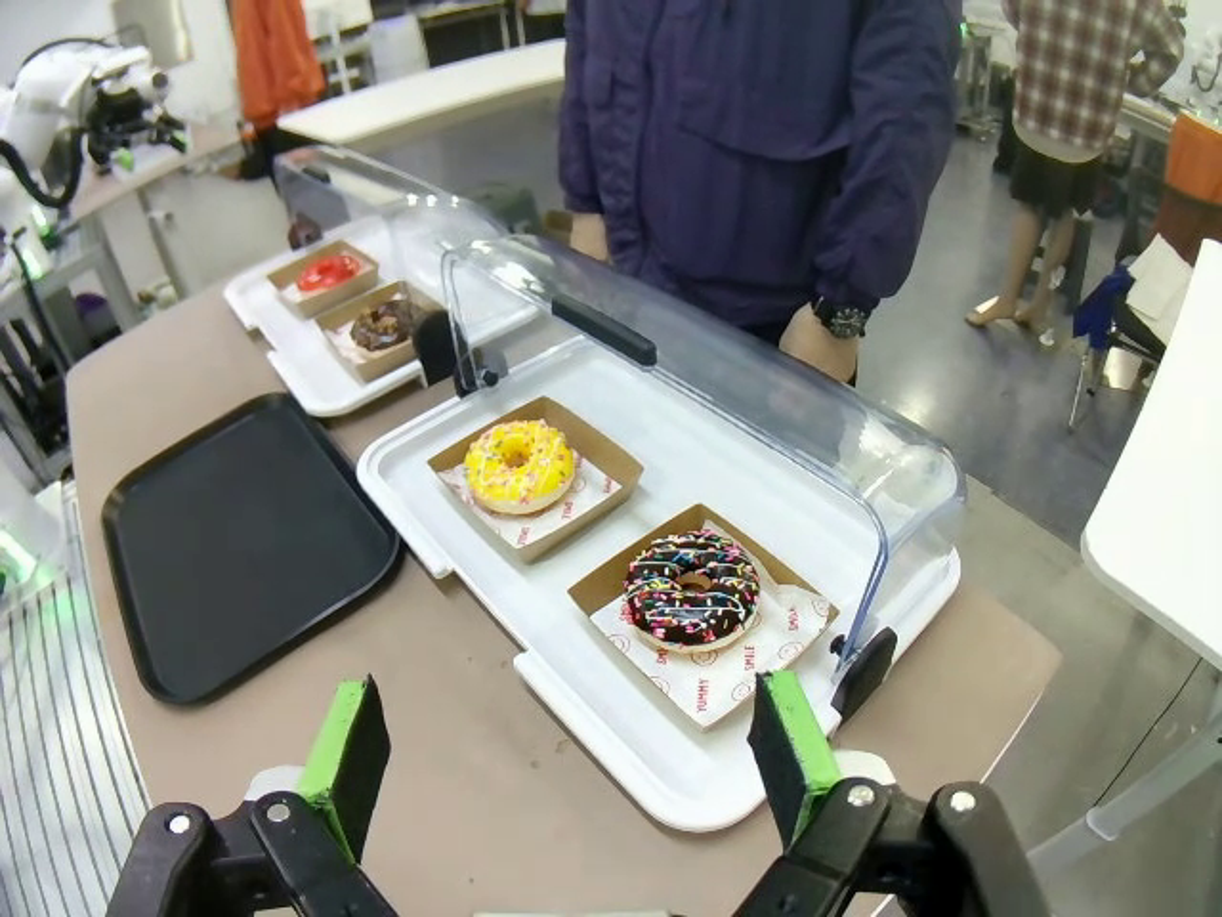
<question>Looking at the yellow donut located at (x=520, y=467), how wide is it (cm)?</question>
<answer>Around 9.0 centimeters across.</answer>
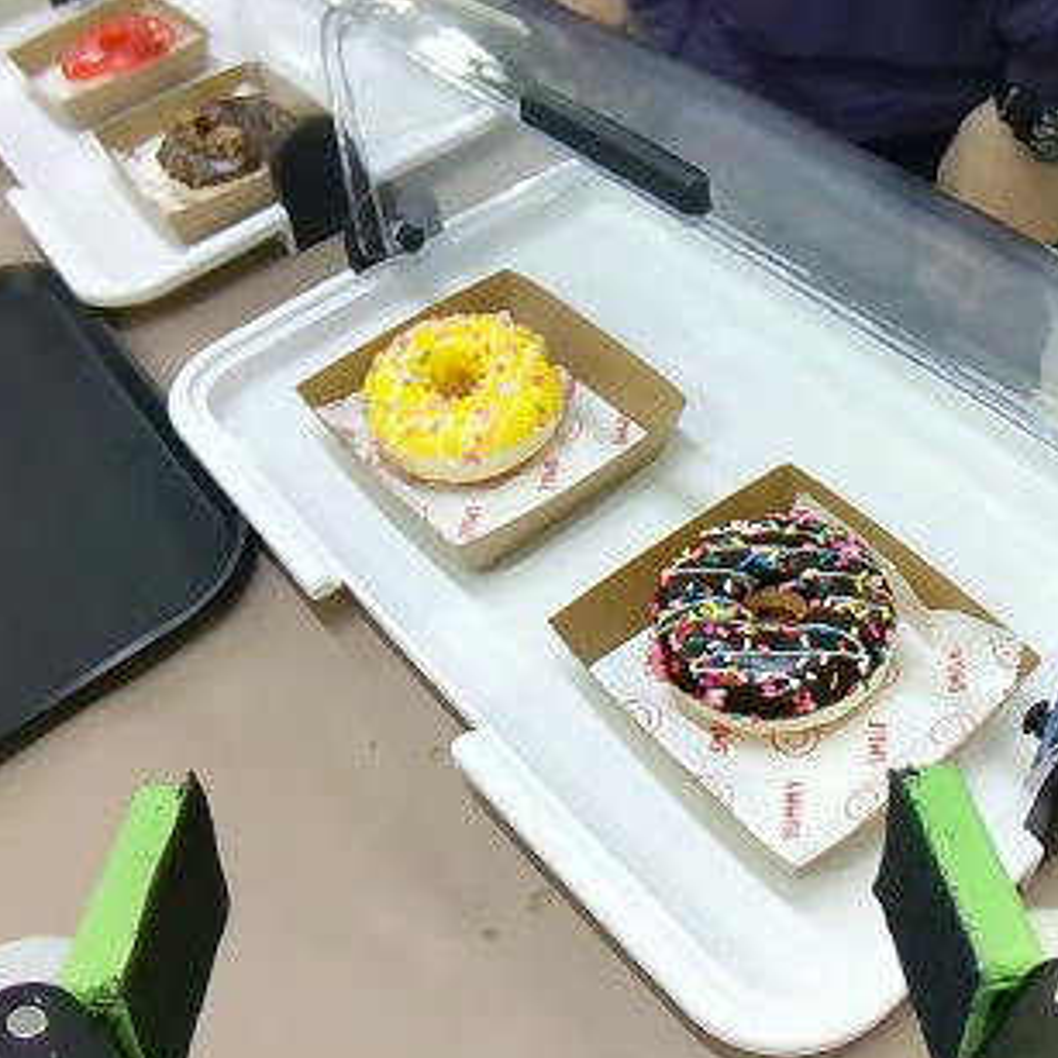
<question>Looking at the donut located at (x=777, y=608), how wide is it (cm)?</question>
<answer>Around 9.0 centimeters across.</answer>
